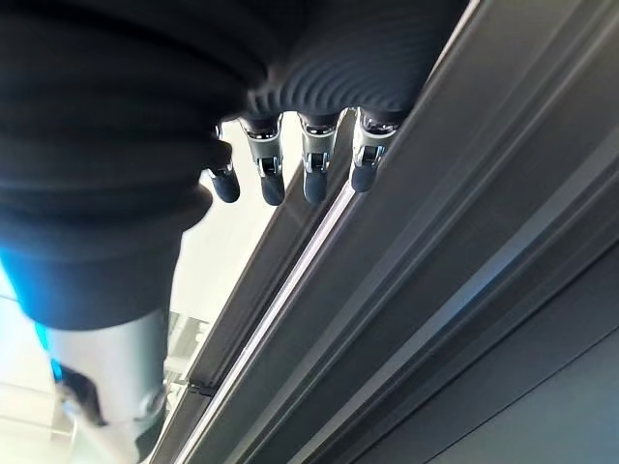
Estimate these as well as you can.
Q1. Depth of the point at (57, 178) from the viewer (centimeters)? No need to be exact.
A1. 4 centimeters

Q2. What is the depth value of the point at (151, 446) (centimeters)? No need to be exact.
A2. 11 centimeters

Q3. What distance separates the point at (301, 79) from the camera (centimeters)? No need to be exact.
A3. 7 centimeters

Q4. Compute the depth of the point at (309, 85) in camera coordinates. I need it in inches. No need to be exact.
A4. 3 inches

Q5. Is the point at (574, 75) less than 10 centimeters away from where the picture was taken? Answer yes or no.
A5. no

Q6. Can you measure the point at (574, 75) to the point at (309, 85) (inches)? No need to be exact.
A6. 11 inches

